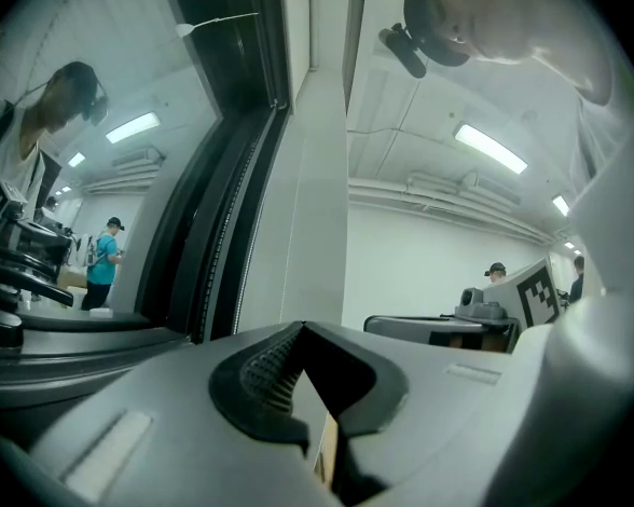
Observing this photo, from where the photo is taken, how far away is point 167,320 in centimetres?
23.7

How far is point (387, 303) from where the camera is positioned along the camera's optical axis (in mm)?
1990

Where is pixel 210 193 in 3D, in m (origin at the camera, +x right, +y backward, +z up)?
(-0.242, -0.313, 0.136)

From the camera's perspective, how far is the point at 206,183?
12.77 inches

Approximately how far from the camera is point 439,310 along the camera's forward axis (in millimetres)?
1998

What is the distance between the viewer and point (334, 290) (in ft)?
1.177

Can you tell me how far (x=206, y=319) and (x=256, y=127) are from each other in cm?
51.9

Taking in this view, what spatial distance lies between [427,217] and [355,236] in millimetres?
1316

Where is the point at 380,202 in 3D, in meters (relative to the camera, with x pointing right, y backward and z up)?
(0.908, -2.193, 0.723)

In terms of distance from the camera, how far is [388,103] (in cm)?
111.9

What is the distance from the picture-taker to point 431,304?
79.24 inches

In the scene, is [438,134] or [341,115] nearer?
[341,115]

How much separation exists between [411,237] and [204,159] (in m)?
2.530

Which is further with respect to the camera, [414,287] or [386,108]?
[414,287]

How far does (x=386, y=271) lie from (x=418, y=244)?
27.39 inches

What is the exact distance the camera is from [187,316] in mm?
248

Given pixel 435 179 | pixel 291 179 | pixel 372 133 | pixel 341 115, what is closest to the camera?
pixel 291 179

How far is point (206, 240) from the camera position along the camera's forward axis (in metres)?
0.288

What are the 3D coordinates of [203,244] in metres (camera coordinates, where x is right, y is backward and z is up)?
(-0.229, -0.285, 0.016)

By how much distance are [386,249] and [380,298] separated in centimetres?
65.7

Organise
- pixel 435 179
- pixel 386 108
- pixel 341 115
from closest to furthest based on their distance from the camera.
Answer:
pixel 341 115 < pixel 386 108 < pixel 435 179

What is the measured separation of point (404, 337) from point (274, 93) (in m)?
0.692

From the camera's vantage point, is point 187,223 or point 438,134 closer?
point 187,223
